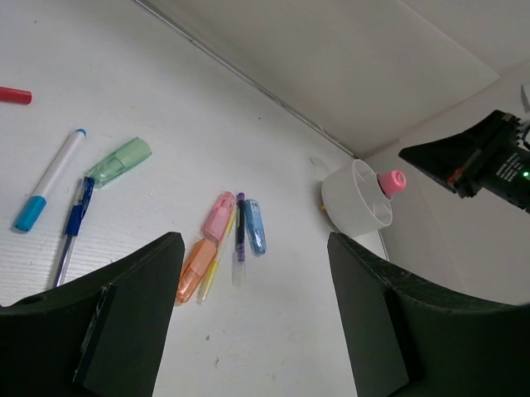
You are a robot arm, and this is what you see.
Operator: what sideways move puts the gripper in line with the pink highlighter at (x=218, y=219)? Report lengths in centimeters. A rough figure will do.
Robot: left by 6 cm
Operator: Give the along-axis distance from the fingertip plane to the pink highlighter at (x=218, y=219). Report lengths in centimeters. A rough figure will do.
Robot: 17 cm
